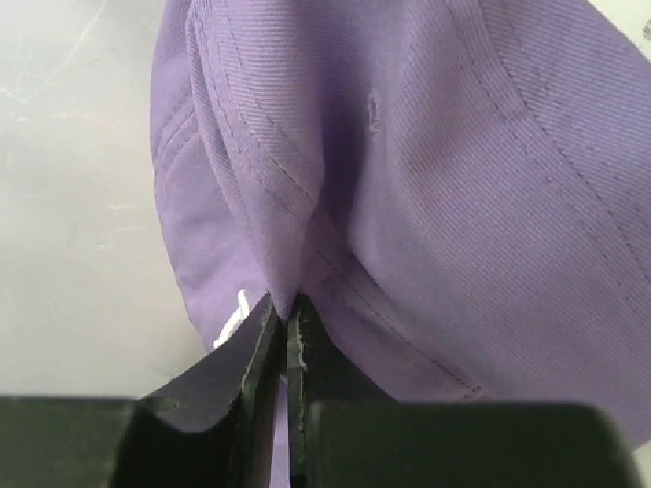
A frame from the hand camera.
If you measured straight from the spot at (550, 158) to the spot at (136, 22) with a ruler, what would you get?
~54.9cm
If you measured straight from the spot at (577, 72) to the spot at (62, 242) with a ruler, what would you get?
~64.7cm
If you measured straight from the spot at (17, 15) to the spot at (636, 102) with a ruler, what would you get?
~56.6cm
